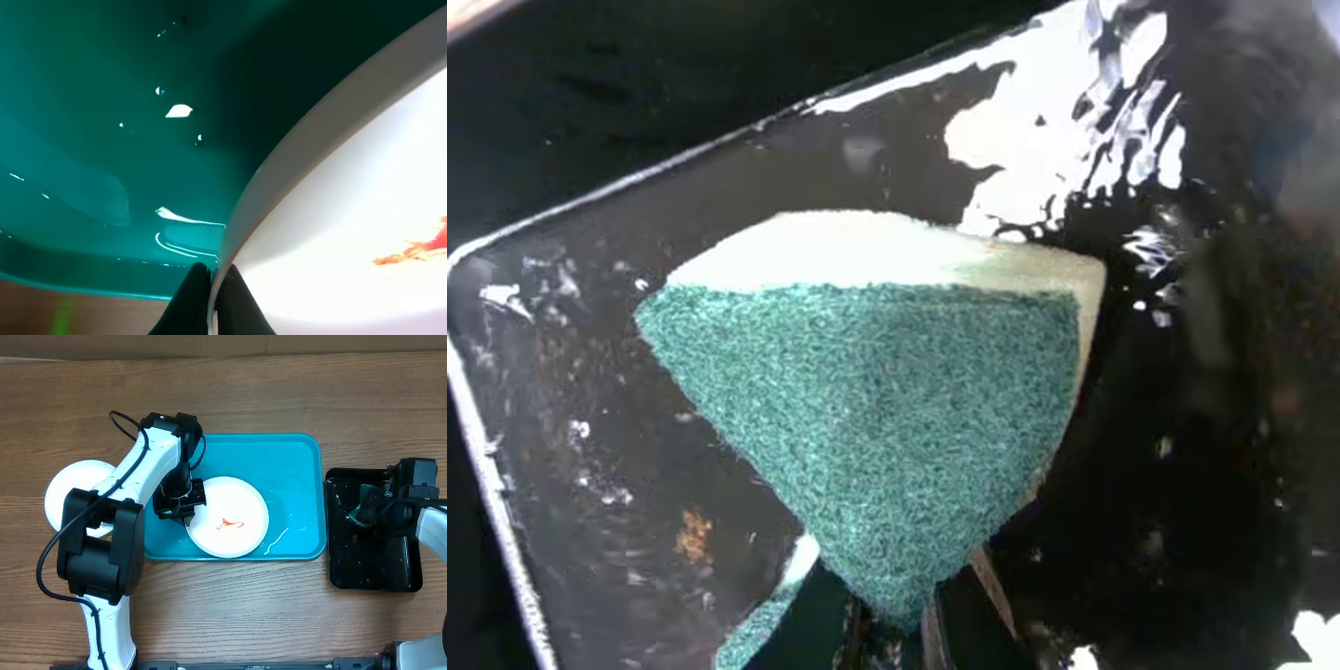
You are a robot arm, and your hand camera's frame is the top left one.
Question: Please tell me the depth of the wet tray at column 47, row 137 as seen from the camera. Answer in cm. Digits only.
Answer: 10.6

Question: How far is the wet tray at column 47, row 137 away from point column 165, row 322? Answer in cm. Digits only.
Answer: 7.9

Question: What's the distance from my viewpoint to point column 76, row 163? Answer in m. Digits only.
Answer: 0.115

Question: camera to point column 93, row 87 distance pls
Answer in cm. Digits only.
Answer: 9.3

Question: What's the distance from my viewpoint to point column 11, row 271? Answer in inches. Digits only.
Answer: 5.4

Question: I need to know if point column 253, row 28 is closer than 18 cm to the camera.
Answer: yes

